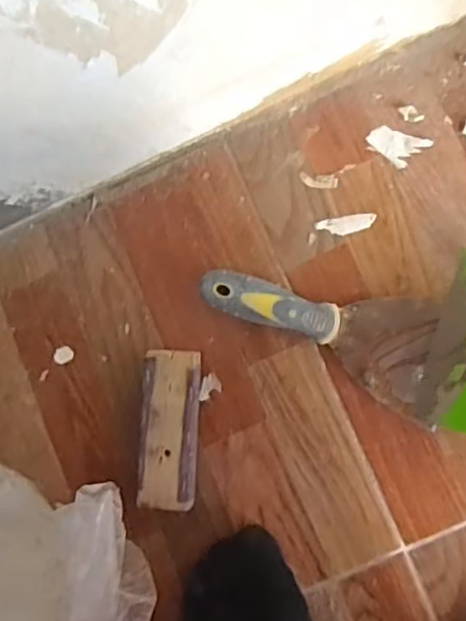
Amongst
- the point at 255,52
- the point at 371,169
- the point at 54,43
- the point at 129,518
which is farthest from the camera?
the point at 129,518

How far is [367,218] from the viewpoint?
1.583 feet

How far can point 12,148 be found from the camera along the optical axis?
41.4cm

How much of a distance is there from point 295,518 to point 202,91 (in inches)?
13.05

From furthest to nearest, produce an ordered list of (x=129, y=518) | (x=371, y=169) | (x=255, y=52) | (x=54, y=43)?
1. (x=129, y=518)
2. (x=371, y=169)
3. (x=255, y=52)
4. (x=54, y=43)

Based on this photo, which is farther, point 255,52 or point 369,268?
point 369,268

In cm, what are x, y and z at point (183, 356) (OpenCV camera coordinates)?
(-3.6, 3.4, 50.4)

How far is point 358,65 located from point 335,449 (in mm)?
307

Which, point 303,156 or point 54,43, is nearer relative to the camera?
point 54,43

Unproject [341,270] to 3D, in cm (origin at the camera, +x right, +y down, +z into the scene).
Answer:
(8.7, -3.3, 48.8)

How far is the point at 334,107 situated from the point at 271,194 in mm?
88

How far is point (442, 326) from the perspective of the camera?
0.453 metres

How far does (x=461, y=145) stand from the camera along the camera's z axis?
0.461 m

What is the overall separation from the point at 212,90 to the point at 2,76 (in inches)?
6.04

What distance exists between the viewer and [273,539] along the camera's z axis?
0.505m

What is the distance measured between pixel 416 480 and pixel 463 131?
10.81 inches

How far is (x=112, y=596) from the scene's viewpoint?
184 mm

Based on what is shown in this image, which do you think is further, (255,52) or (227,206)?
(227,206)

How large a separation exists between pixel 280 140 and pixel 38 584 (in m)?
0.407

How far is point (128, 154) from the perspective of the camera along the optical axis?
1.600ft

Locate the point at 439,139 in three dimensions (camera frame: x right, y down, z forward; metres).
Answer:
(0.165, -0.136, 0.466)

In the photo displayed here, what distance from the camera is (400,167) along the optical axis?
474 millimetres

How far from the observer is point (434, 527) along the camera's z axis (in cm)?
47.8
